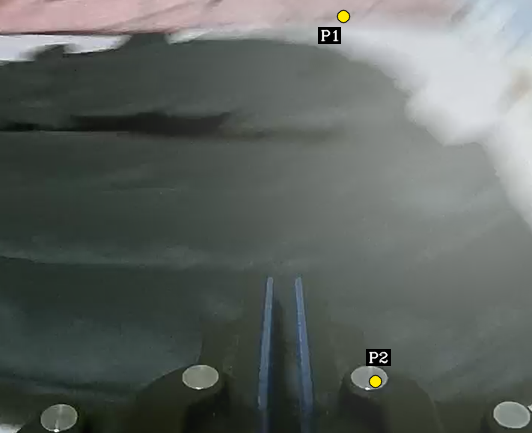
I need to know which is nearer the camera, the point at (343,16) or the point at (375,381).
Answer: The closer one is the point at (375,381).
